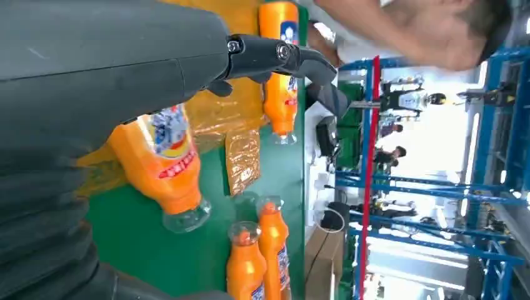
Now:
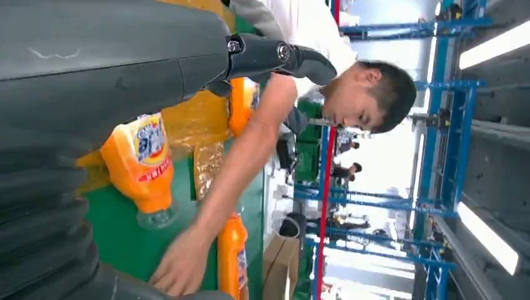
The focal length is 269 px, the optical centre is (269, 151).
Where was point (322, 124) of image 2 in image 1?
[363, 106]
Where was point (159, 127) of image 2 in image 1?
[180, 112]
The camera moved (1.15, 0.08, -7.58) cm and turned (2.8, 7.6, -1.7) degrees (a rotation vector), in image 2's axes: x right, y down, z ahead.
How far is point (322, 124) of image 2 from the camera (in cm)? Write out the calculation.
Same point in image 1: (363, 106)
Lens distortion: small
With the camera's turn undone = (363, 106) rotated by (-2.8, -7.6, 1.7) degrees = (325, 123)
Disparity in x = 325 - 322 = 3 px, too small to triangulate
Depth ≈ 234.8 cm
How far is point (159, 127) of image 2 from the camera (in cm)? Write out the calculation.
Same point in image 1: (180, 112)
Lens distortion: small
With the camera's turn undone = (180, 112) rotated by (-2.8, -7.6, 1.7) degrees = (140, 120)
Disparity in x = 140 - 159 = -19 px
Pixels from centre = 140 - 269 = -129 px
Depth = (focal length * move right - pixels from centre * move ahead) / disparity = (269 * 1.15 - (-129) * (-7.58)) / (-19) = (309.35 - 977.82) / (-19) = -668.47 / (-19) = 35.2 cm
